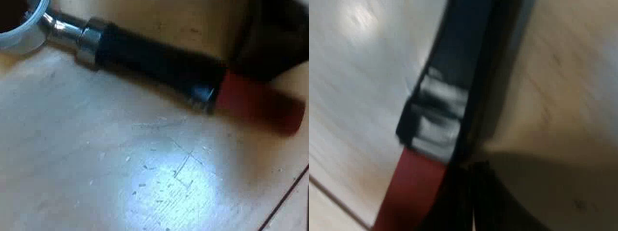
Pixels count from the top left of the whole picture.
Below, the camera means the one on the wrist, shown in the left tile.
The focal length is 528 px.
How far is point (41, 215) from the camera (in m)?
0.29
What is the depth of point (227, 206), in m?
0.30
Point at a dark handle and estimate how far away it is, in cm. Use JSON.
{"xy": [156, 60], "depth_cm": 29.3}
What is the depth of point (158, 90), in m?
0.31
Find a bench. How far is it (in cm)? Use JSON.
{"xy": [113, 182], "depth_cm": 30.0}
